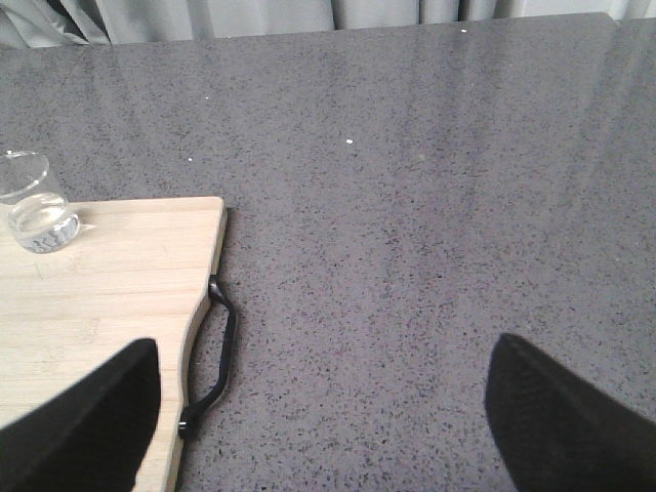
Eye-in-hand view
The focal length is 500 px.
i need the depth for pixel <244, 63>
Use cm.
61.5 centimeters
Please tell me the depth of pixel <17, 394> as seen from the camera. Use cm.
29.9 centimeters
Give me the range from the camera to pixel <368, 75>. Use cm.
57.8 centimeters
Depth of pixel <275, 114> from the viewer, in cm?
53.1 centimeters
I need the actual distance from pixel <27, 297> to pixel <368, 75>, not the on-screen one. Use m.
0.409 meters
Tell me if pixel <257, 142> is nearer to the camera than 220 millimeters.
no
